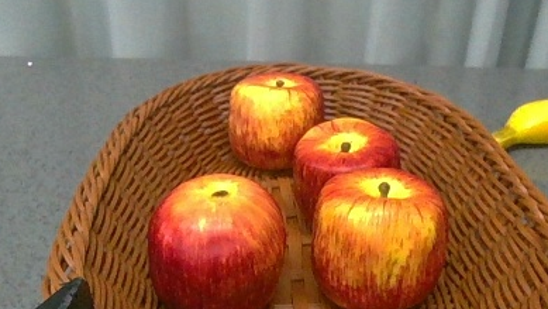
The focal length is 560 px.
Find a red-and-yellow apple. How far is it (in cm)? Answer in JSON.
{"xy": [217, 234], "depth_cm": 25.5}
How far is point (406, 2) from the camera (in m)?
0.657
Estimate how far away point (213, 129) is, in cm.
43.3
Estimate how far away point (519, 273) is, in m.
0.266
